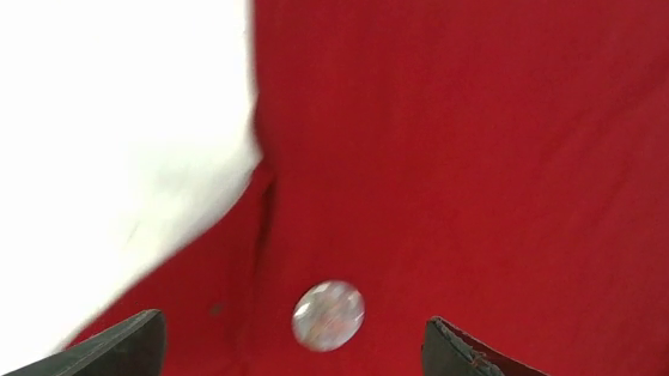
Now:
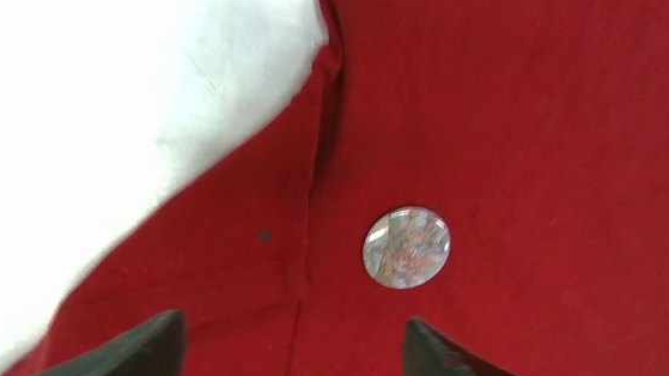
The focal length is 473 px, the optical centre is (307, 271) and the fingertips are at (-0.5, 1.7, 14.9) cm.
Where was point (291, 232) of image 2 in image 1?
[236, 306]
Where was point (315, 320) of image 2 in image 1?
out of view
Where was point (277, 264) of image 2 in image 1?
[225, 334]
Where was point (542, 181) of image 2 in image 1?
[425, 258]
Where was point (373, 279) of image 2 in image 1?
[302, 345]
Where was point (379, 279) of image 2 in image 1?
[307, 344]
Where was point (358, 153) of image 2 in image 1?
[287, 242]
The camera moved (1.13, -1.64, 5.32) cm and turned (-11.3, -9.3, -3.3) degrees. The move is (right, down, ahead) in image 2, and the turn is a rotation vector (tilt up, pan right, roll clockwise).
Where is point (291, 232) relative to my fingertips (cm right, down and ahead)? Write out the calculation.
In image 1: (236, 306)
Lens distortion: small
Without the rotation = (236, 306) rotated by (11.3, 9.3, 3.3) degrees = (314, 210)
Shift in x = 314 - 291 = 23 px
Pixels from centre = 314 - 307 = 7 px
Depth = (focal length * move right - pixels from centre * move ahead) / shift = (473 * 1.13 - 7 * 5.32) / 23 = (534.49 - 37.24) / 23 = 497.25 / 23 = 21.6 cm
Right of the camera = (x - centre x) * depth / focal length = (291 - 307) * 21.6 / 473 = -0.7 cm
Down from the camera = (y - centre y) * depth / focal length = (232 - 271) * 21.6 / 473 = -1.8 cm
Offset = (right, down, depth) - fingertips = (-0.7, -1.8, 21.6) - (-0.5, 1.7, 14.9) = (-0.2, -3.5, 6.7) cm
If I closed now, would that point be between the fingertips? no
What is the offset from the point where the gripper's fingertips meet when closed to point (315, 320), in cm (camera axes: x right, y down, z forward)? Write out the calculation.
In image 1: out of view, so can't triangulate
Estimated depth: about 23.9 cm
Right of the camera = (x - centre x) * depth / focal length = (315 - 307) * 23.9 / 473 = 0.4 cm
Down from the camera = (y - centre y) * depth / focal length = (320 - 271) * 23.9 / 473 = 2.5 cm
Offset = (right, down, depth) - fingertips = (0.4, 2.5, 23.9) - (-0.5, 1.7, 14.9) = (0.9, 0.8, 9.0) cm
If I closed now, would that point be between the fingertips? no
